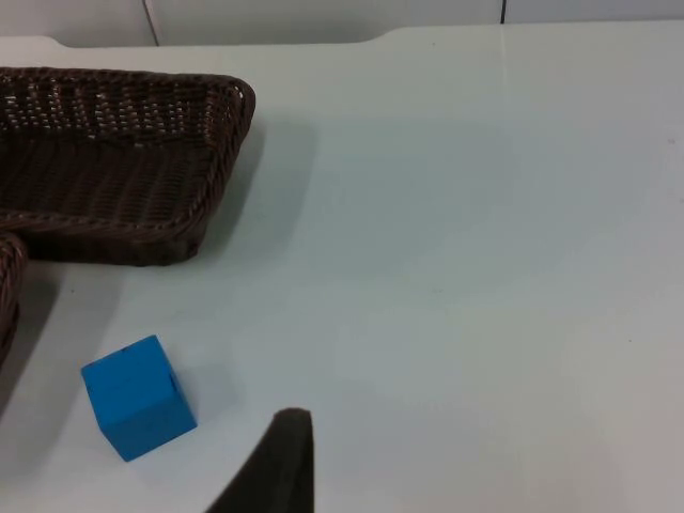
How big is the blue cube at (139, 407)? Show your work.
Physical span ≈ 6.6 cm
Endpoints: (114, 352), (158, 446)
Span in the image = √((158 - 114)² + (446 - 352)²) = 104 px
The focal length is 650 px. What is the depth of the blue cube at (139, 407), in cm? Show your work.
Distance = focal length × physical span / span in the image = 650 × 6.6 / 104 = 41.2 cm
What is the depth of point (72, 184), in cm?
57.4
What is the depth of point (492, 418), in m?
0.417
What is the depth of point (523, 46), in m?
0.678
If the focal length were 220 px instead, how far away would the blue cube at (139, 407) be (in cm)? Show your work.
Distance = focal length × physical span / span in the image = 220 × 6.6 / 104 = 14.0 cm
